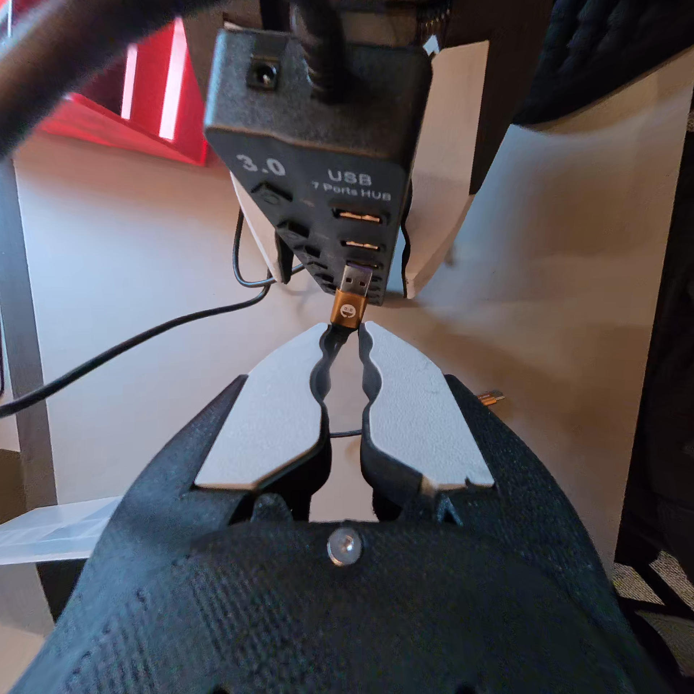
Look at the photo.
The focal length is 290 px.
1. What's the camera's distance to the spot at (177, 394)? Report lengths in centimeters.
29.0 centimeters.
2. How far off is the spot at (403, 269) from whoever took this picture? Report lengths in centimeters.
13.8 centimeters.
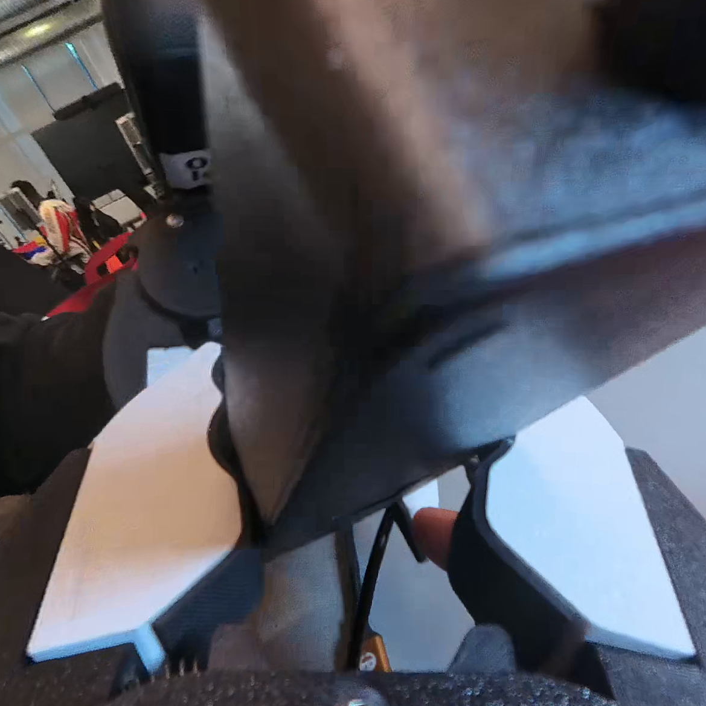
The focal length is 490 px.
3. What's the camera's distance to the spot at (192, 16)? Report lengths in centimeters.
11.2 centimeters.
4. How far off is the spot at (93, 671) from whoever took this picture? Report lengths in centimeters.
5.6 centimeters.
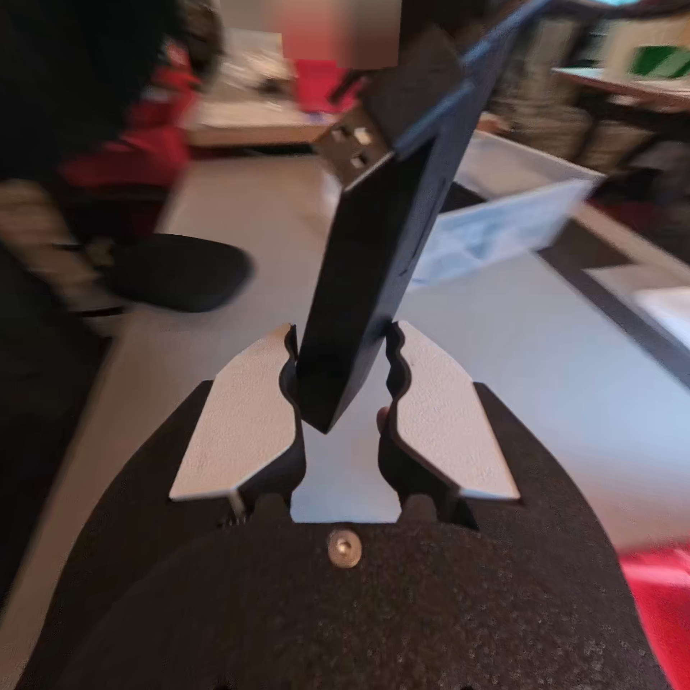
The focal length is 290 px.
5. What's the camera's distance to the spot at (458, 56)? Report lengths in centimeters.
5.8 centimeters.
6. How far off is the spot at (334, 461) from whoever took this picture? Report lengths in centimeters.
23.4 centimeters.
